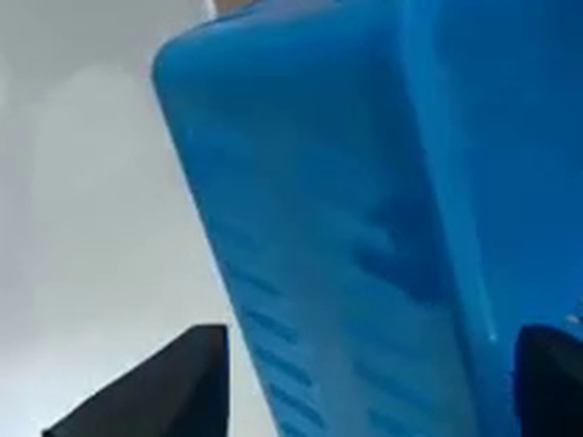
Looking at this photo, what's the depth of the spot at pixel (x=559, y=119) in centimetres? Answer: 21.9
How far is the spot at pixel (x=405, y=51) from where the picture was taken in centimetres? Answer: 8.3
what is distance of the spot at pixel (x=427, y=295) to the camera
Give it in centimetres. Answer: 9.6
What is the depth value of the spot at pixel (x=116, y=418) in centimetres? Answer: 7.8
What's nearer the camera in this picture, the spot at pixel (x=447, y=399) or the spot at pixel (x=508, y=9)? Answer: spot at pixel (x=447, y=399)
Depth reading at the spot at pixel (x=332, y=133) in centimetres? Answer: 9.7
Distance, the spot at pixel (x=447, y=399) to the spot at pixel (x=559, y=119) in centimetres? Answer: 13.4
